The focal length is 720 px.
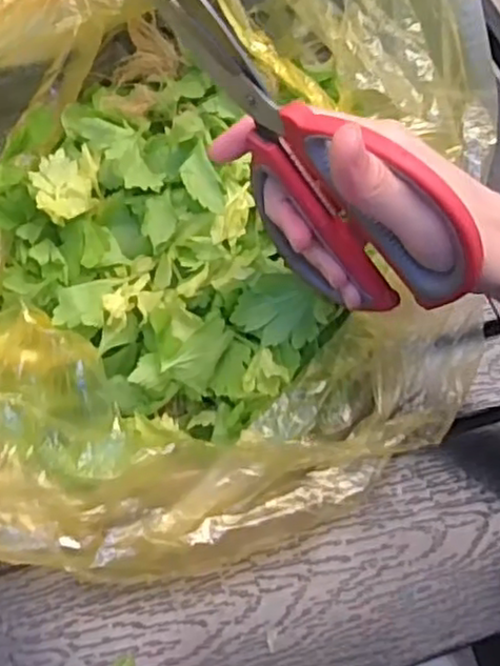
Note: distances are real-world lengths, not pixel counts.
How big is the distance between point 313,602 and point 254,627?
3.0 centimetres

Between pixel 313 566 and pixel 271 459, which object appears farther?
pixel 313 566

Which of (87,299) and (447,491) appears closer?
(87,299)

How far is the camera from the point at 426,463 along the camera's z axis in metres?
0.39

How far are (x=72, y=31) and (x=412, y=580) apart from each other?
32.4 cm

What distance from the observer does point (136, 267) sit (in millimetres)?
355

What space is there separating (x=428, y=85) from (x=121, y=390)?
8.27 inches

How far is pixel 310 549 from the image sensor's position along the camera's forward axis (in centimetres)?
36.7

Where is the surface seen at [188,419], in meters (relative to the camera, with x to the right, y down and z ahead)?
(-0.031, 0.041, 0.370)

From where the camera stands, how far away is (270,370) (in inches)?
14.03

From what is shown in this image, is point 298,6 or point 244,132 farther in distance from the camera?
point 298,6

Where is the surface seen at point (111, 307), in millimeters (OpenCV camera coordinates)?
(-66, -13, 340)

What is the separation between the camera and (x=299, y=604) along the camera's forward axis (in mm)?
358

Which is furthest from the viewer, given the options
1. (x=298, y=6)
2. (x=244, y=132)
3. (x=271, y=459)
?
(x=298, y=6)

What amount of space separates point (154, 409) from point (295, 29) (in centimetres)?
23.4

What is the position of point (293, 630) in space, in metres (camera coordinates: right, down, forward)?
(0.019, 0.132, 0.354)

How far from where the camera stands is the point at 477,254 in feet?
0.85

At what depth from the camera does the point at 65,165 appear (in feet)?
1.20

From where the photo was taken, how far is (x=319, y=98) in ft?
1.18

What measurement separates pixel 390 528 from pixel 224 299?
0.452ft

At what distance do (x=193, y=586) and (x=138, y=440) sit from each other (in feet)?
0.24

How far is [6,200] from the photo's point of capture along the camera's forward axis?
0.37 meters

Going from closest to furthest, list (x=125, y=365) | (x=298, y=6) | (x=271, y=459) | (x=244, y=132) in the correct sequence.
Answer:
(x=244, y=132) < (x=271, y=459) < (x=125, y=365) < (x=298, y=6)
